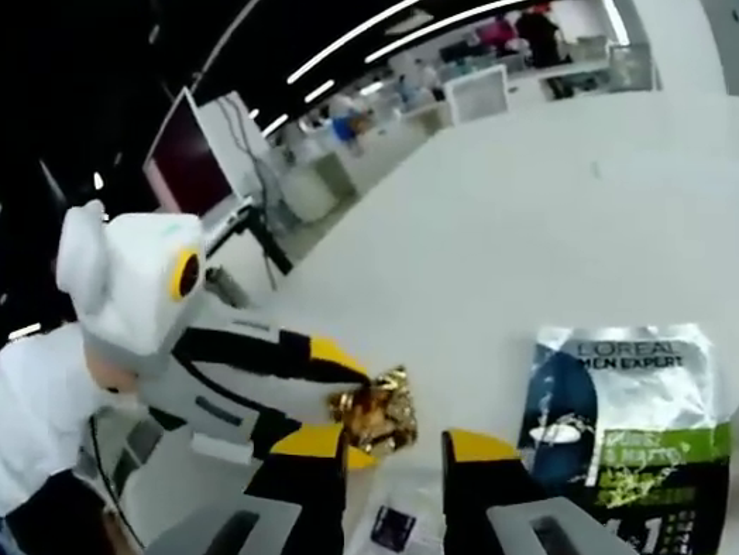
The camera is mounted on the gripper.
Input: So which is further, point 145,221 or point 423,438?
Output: Point 423,438
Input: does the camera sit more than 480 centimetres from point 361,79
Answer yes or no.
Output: No
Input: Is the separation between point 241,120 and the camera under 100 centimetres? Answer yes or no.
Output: No
